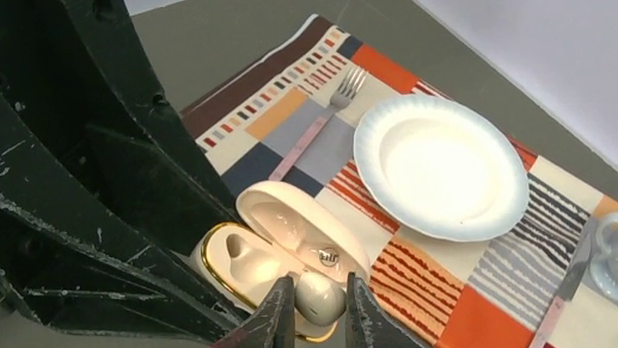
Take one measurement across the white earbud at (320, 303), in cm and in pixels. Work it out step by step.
True span ≈ 1.7 cm
Edge pixels: (320, 274), (320, 327)
Span in the image = 327 - 274 = 53 px
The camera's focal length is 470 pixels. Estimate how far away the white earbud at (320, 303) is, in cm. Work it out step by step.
Distance = focal length · true span / span in the image = 470 · 1.7 / 53 = 15.1 cm
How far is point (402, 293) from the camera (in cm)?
46.1
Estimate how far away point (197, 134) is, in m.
0.516
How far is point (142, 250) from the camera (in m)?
0.138
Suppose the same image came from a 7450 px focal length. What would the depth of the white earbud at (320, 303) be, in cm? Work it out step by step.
Distance = focal length · true span / span in the image = 7450 · 1.7 / 53 = 239.0 cm
